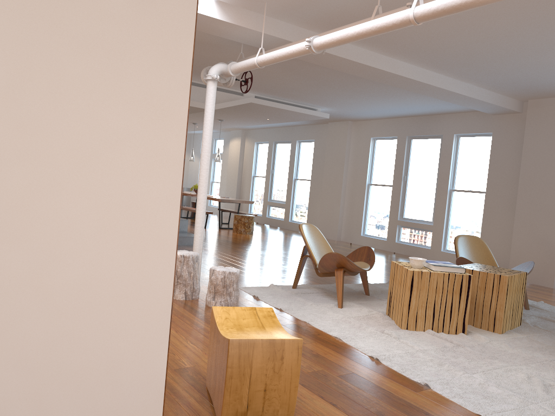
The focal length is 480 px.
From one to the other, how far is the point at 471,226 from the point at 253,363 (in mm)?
7139

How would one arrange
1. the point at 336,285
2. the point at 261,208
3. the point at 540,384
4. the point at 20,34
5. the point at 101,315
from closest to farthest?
the point at 20,34 < the point at 101,315 < the point at 540,384 < the point at 336,285 < the point at 261,208

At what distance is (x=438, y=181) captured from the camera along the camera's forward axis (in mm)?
8872

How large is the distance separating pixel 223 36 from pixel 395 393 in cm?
389

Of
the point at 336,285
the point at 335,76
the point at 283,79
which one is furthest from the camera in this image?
the point at 283,79

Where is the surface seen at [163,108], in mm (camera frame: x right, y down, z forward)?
(-318, -280, 1345)

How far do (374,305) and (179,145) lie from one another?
12.6 feet

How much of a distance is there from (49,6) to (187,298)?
349 cm

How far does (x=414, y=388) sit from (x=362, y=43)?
3.88m

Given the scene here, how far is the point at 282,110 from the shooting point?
903 centimetres

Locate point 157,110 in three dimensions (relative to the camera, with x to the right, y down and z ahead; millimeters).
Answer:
(-333, -272, 1334)

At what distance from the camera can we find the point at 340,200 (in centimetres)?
1085

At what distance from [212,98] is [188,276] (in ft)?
5.86

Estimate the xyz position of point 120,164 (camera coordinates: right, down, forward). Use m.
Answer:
(-0.42, -0.12, 1.29)

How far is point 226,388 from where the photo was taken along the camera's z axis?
211cm

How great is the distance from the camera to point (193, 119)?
1176 cm

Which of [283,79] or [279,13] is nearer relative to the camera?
[279,13]

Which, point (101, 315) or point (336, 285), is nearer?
point (101, 315)

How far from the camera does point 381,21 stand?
317 cm

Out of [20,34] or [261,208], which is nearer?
[20,34]

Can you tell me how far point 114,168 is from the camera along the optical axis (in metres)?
1.28

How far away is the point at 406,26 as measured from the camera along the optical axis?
3061 millimetres

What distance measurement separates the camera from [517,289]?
4.41 m
